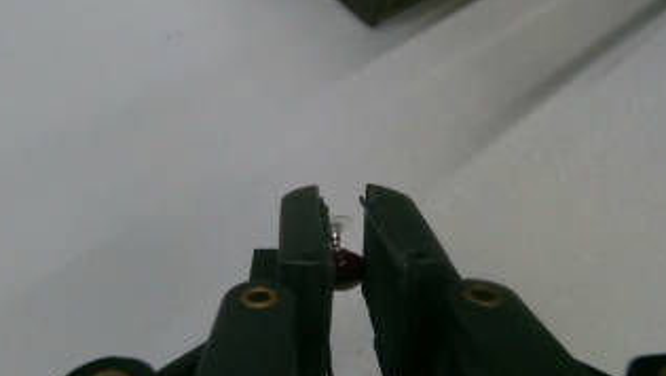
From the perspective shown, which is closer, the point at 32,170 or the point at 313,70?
the point at 32,170

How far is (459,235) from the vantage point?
7.45 inches

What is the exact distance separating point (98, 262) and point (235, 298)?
0.111m

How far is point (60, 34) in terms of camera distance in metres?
0.205

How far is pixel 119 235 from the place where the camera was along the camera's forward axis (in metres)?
0.163

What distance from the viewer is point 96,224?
0.164 metres

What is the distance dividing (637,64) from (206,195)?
0.789 ft

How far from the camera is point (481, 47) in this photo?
9.80 inches

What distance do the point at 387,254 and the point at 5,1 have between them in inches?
9.30

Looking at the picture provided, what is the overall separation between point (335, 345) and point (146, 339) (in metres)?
0.064

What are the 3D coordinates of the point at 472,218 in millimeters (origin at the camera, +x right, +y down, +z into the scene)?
(57, 13, 194)

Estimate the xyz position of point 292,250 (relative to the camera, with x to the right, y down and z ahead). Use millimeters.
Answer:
(-7, 11, 81)

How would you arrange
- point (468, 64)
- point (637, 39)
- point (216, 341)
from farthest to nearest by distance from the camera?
1. point (637, 39)
2. point (468, 64)
3. point (216, 341)

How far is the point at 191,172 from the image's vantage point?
182 millimetres

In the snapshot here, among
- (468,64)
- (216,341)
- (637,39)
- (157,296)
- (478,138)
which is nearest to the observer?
(216,341)

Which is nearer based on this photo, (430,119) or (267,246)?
(267,246)

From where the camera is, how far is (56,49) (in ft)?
0.659

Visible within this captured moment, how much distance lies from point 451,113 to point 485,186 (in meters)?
0.041

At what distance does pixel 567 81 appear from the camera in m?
0.246

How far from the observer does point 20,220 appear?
0.159 meters

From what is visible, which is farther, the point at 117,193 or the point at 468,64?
the point at 468,64

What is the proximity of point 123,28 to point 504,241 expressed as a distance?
0.198 metres

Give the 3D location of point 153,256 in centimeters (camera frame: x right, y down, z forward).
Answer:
(-6.6, 2.5, 16.2)
